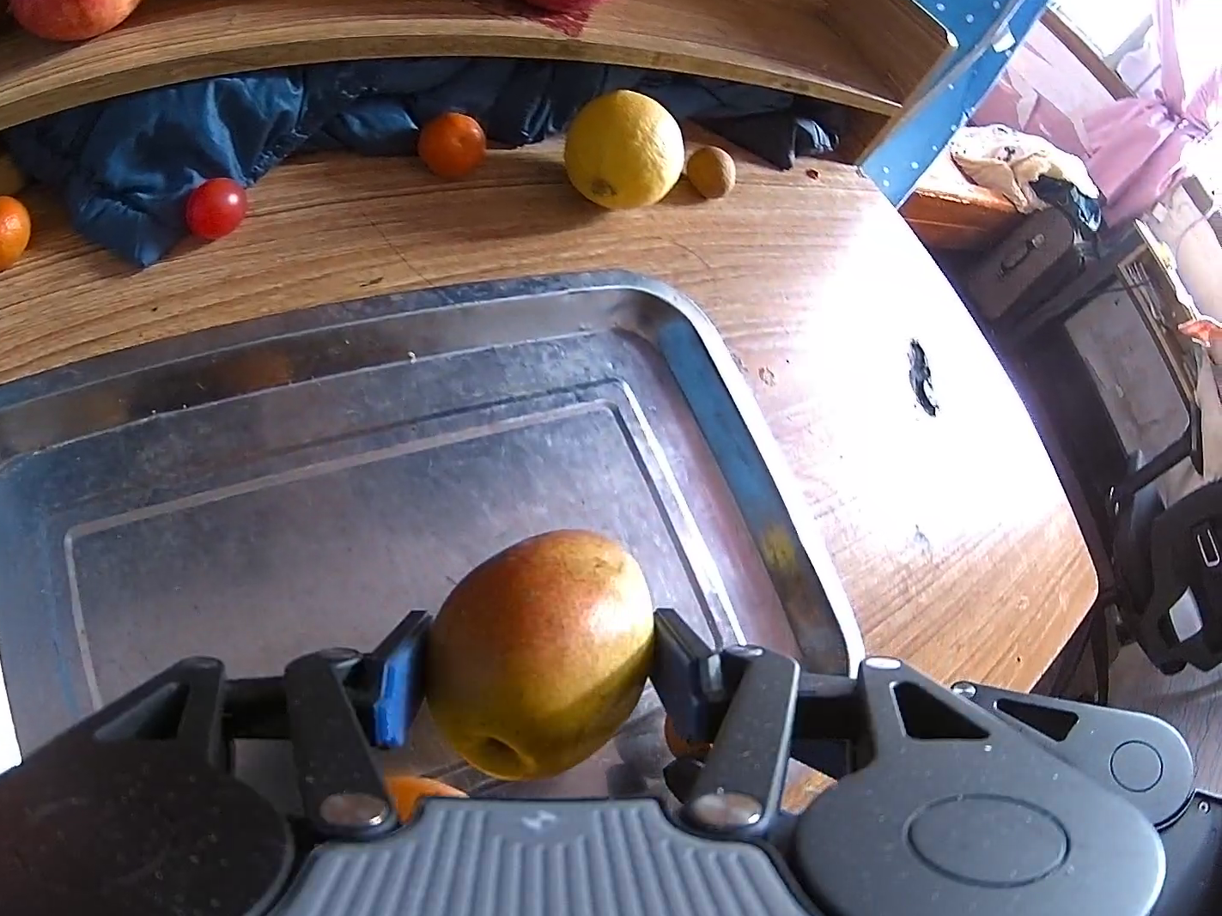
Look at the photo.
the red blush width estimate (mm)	53
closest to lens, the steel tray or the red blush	red blush
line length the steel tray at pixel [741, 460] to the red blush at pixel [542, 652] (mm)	156
